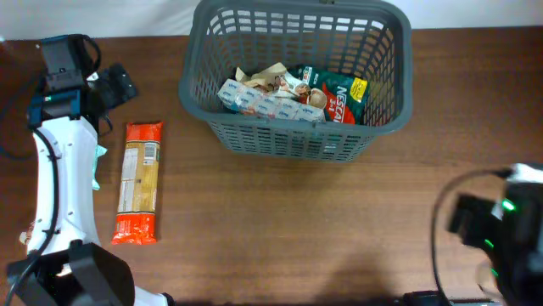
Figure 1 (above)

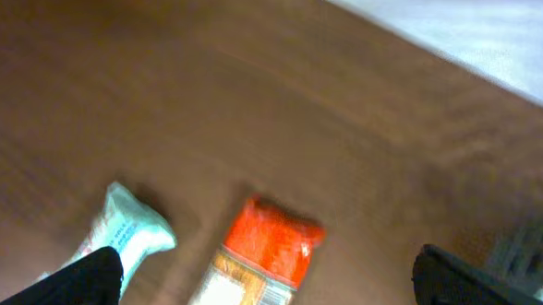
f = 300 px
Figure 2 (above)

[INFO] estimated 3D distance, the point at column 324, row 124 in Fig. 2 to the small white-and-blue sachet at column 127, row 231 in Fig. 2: 0.240 metres
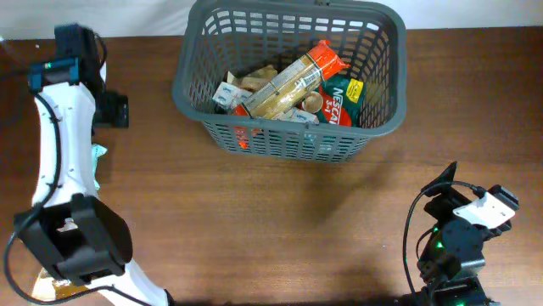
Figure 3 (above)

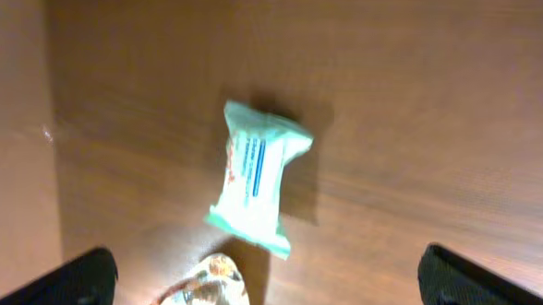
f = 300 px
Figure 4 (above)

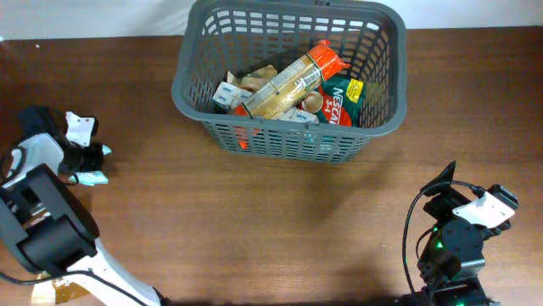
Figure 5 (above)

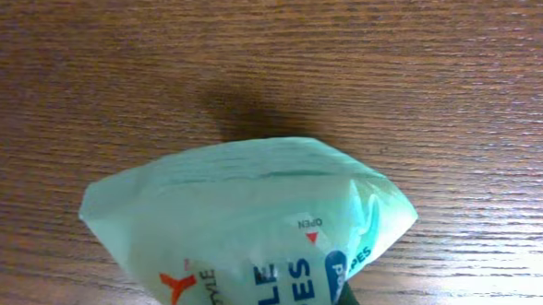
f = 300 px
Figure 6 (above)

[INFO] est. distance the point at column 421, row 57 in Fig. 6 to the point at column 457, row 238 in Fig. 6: 0.061 metres
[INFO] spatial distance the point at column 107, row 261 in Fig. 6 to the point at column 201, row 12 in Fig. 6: 0.091 metres
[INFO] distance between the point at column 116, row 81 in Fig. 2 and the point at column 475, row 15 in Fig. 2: 0.420 metres
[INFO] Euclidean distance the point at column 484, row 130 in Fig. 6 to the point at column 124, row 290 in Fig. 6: 0.134 metres
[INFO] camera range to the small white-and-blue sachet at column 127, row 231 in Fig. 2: 0.277 metres
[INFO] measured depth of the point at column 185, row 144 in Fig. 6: 0.098 metres
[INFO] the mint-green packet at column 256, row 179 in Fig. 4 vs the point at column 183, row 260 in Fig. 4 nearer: the mint-green packet at column 256, row 179 in Fig. 4
